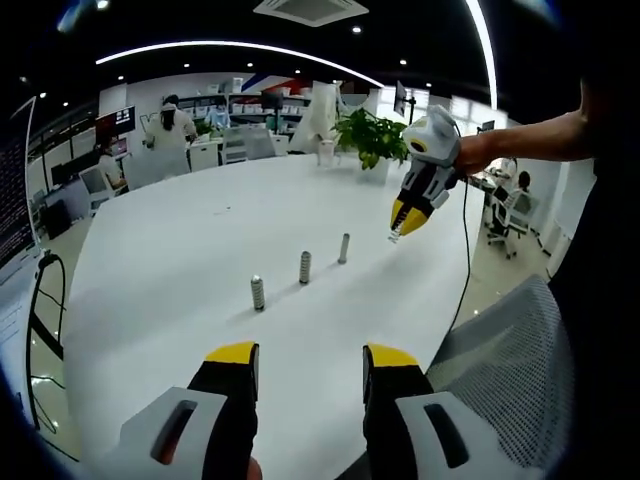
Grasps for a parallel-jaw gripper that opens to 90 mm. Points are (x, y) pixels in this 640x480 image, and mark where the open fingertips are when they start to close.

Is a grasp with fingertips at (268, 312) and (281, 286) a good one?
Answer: No

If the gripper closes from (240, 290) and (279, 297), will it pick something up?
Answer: Yes

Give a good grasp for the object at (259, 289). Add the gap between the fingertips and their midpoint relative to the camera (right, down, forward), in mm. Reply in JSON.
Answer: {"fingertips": [[252, 308], [264, 283]], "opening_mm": 48, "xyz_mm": [-75, 61, 271]}

